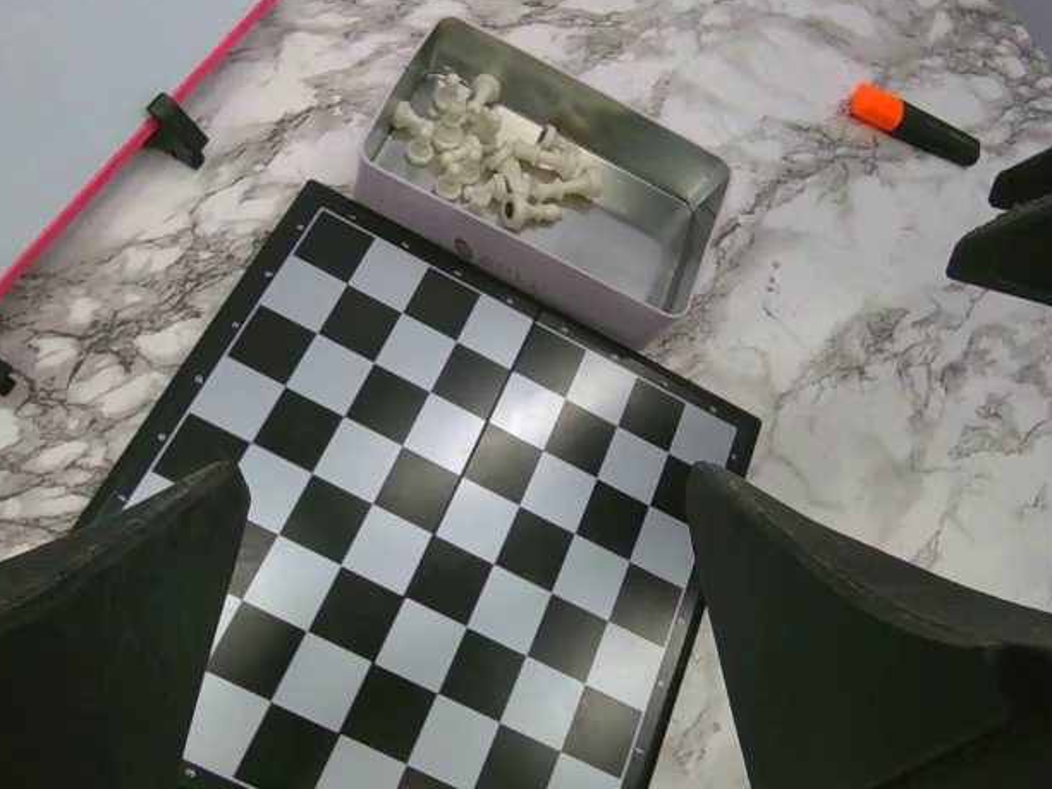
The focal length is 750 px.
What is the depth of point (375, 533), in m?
0.349
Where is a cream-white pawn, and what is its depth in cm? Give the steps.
Location: (521, 212)
Edges: (501, 214), (561, 214)
Span in the image = 561 - 501 = 60 px
Real span: about 3.6 cm
Depth = focal length * real span / span in the image = 750 * 3.6 / 60 = 45.0 cm
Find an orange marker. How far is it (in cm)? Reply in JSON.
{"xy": [880, 109], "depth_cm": 53.3}
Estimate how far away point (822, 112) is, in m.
0.535
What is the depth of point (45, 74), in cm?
32.7
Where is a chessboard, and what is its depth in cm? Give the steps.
Location: (454, 635)
Edges: (143, 424), (669, 709)
Span in the image = sqrt((669 - 143)^2 + (709 - 424)^2) = 598 px
Real span: about 28.2 cm
Depth = focal length * real span / span in the image = 750 * 28.2 / 598 = 35.4 cm
